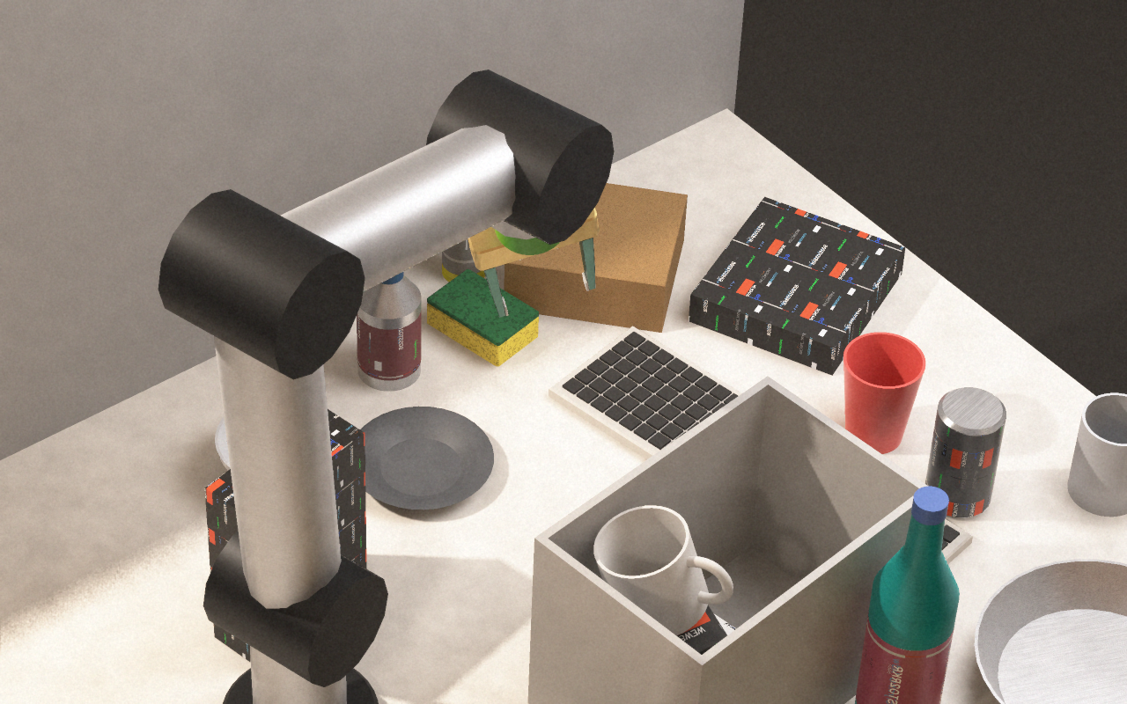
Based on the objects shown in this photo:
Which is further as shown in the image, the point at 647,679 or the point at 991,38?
the point at 991,38

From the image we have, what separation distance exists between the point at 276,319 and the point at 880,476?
686mm

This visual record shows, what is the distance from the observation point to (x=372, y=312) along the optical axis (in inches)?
120.12

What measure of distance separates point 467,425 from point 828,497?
1.350 ft

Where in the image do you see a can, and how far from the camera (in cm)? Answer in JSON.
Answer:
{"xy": [966, 449], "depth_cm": 294.4}

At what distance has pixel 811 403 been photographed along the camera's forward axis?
3125mm

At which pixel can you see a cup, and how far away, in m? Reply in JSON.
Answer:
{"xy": [880, 387], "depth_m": 2.996}

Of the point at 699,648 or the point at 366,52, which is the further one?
the point at 366,52

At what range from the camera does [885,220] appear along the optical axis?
4339 millimetres

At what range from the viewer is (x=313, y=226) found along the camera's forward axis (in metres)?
2.38

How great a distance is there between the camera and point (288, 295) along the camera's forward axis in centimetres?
231.2

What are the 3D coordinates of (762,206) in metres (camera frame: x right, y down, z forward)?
(0.213, -0.155, 3.287)

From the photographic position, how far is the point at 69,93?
2.80m

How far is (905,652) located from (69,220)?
88.0 centimetres

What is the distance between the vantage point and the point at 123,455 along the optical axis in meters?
3.04

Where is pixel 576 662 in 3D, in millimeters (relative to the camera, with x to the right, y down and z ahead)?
(11, 274, 2723)

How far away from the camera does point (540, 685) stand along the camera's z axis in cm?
279.1

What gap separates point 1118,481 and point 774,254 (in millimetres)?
459

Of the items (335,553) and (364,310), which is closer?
(335,553)
